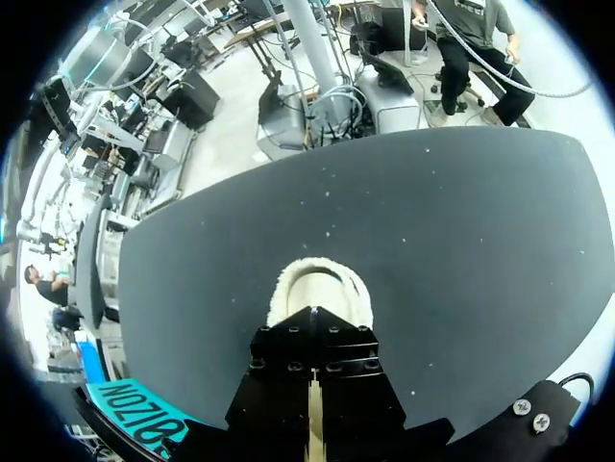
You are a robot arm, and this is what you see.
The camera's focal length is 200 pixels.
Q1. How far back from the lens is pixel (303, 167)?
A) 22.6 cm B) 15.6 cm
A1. A)

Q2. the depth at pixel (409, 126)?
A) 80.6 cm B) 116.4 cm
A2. A)

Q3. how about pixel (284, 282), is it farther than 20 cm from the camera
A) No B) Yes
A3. A)

